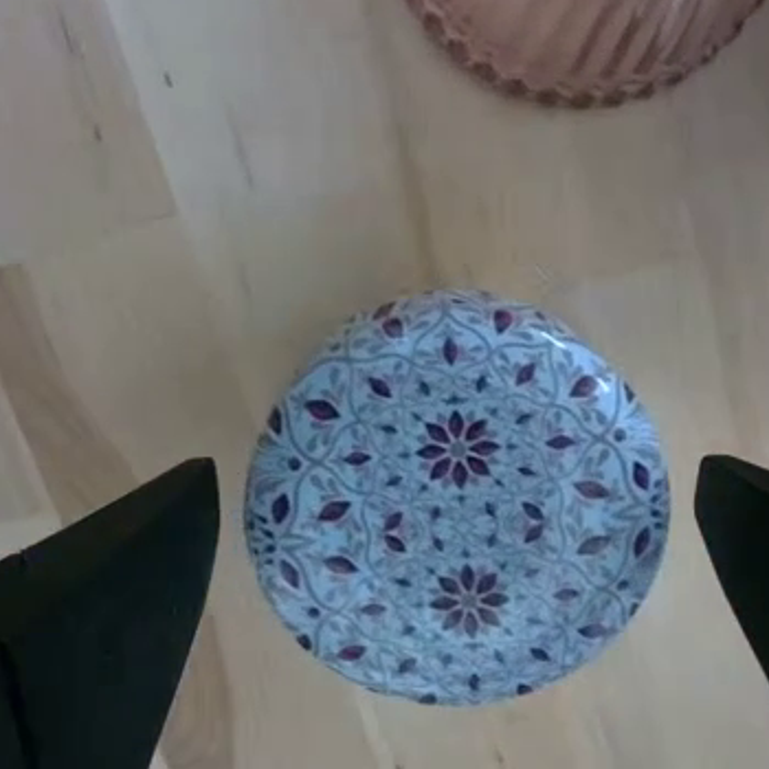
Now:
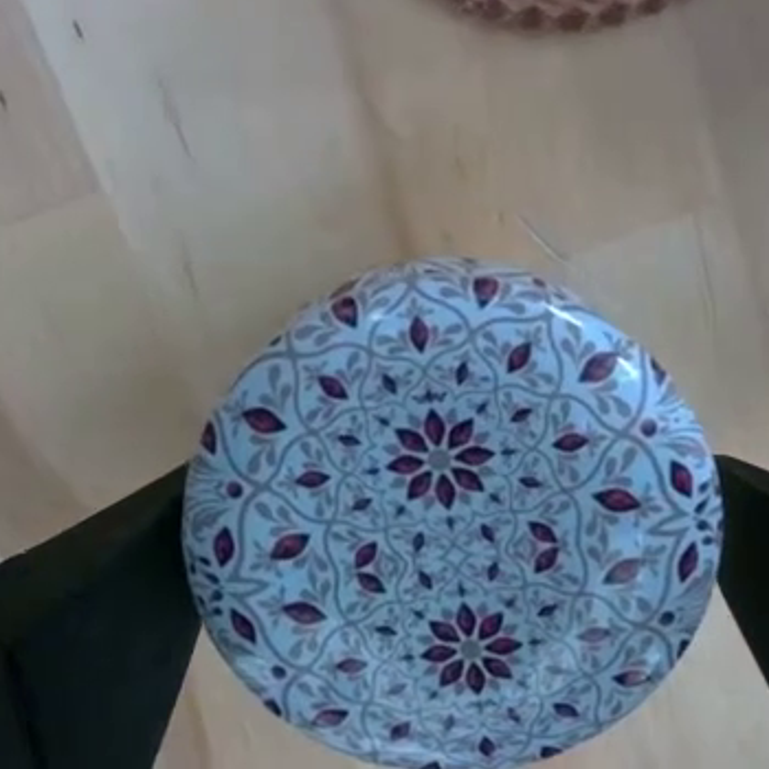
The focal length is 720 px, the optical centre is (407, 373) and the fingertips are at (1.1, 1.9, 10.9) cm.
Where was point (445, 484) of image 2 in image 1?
[460, 469]
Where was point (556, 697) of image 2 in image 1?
[533, 643]
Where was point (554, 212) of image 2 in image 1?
[557, 254]
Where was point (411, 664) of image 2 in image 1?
[421, 611]
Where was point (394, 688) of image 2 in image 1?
[406, 630]
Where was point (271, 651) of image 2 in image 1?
[310, 595]
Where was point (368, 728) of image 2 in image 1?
[381, 662]
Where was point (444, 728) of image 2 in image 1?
[443, 664]
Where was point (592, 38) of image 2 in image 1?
[595, 115]
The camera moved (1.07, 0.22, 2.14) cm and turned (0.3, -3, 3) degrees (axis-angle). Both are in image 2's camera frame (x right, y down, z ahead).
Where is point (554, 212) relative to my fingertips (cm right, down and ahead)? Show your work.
In image 1: (557, 254)
Lens distortion: small
With the camera's turn undone = (557, 254) rotated by (-0.3, 3, -3) degrees = (590, 248)
Parallax in x = 590 − 554 = 36 px
Pixels from centre = 590 − 407 = 183 px
Depth = (focal length × move right − pixels from centre × move ahead) / parallax = (720 × 1.07 − 183 × 2.14) / 36 = (770.4 − 391.62) / 36 = 378.78 / 36 = 10.5 cm
Right of the camera = (x − centre x) × depth / focal length = (554 − 407) × 10.5 / 720 = 2.1 cm
Down from the camera = (y − centre y) × depth / focal length = (212 − 373) × 10.5 / 720 = -2.3 cm
Offset = (right, down, depth) − fingertips = (2.1, -2.3, 10.5) − (1.1, 1.9, 10.9) = (1.0, -4.2, -0.4) cm
Between the fingers? no
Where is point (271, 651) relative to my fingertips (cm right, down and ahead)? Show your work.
In image 1: (310, 595)
Lens distortion: small
With the camera's turn undone = (310, 595) rotated by (-0.3, 3, -3) degrees = (360, 602)
Parallax in x = 360 − 271 = 89 px
Pixels from centre = 360 − 407 = -47 px
Depth = (focal length × move right − pixels from centre × move ahead) / parallax = (720 × 1.07 − (-47) × 2.14) / 89 = (770.4 − (-100.58)) / 89 = 870.98 / 89 = 9.8 cm
Right of the camera = (x − centre x) × depth / focal length = (271 − 407) × 9.8 / 720 = -1.9 cm
Down from the camera = (y − centre y) × depth / focal length = (651 − 373) × 9.8 / 720 = 3.8 cm
Offset = (right, down, depth) − fingertips = (-1.9, 3.8, 9.8) − (1.1, 1.9, 10.9) = (-3.0, 1.9, -1.1) cm
Between the fingers? maybe
